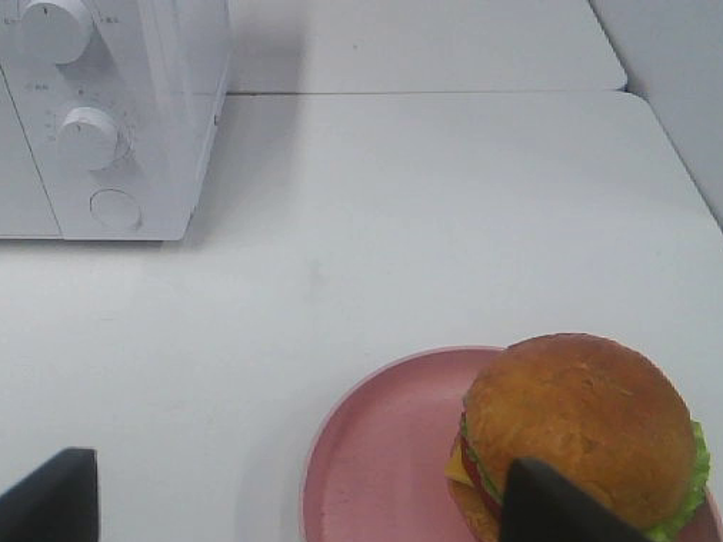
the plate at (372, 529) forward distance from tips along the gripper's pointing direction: 8.2 in.
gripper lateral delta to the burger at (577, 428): Right 4.5 in.
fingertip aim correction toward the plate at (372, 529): Right 1.5 in, then down 6.5 in.
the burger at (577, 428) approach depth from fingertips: 6.2 in.
